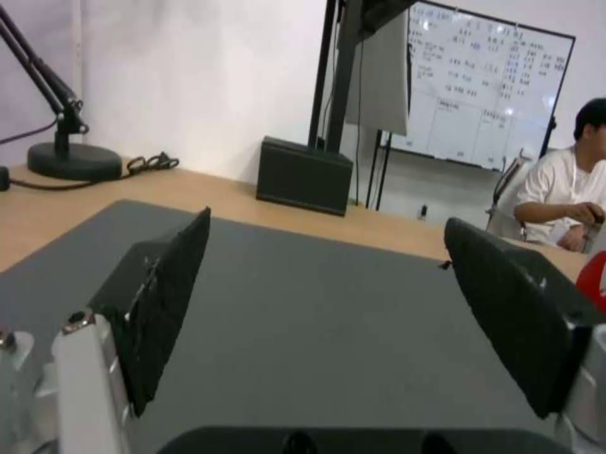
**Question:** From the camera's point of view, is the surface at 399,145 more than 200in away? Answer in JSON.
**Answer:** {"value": false}

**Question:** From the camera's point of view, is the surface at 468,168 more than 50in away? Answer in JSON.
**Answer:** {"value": true}

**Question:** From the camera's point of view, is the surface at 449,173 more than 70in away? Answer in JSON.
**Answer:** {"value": true}

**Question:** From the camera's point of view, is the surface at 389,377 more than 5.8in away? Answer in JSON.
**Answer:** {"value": true}

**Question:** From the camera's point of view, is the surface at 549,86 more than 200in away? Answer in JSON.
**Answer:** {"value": false}

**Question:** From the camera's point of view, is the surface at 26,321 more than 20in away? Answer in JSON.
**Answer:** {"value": false}

